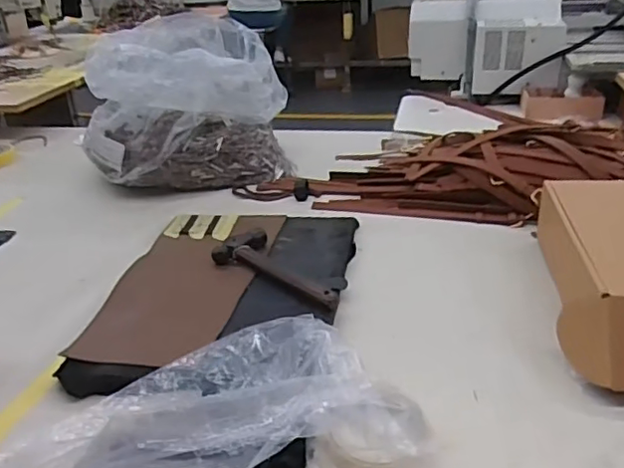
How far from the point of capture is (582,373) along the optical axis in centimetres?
55.3

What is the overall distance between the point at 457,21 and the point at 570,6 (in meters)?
0.518

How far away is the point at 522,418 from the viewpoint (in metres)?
0.505

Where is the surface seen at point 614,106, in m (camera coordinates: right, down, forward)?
(0.705, -0.298, 1.395)

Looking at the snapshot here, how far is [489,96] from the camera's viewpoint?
1.465 m

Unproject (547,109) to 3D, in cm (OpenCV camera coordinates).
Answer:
(53.8, -28.5, 136.1)

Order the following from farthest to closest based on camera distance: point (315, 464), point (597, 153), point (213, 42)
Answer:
1. point (213, 42)
2. point (597, 153)
3. point (315, 464)

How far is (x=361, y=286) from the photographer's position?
70.8 centimetres

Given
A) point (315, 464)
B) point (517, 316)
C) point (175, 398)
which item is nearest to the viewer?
point (315, 464)

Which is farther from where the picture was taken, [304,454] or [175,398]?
[175,398]

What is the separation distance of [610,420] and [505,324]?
0.471 ft

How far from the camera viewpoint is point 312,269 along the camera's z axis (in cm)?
73.4

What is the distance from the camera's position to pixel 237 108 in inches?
39.42

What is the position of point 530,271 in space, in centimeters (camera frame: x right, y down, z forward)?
(27.0, 4.6, 73.5)

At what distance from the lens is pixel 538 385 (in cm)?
54.4

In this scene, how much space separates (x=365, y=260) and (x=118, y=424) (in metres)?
0.463

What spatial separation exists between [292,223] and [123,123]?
14.49 inches

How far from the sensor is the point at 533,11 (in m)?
1.462

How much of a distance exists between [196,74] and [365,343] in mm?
549

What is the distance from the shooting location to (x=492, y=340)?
59.7 cm

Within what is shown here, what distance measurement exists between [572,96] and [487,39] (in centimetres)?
23.8

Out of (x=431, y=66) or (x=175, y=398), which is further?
(x=431, y=66)

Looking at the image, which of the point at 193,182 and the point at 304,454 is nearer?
the point at 304,454
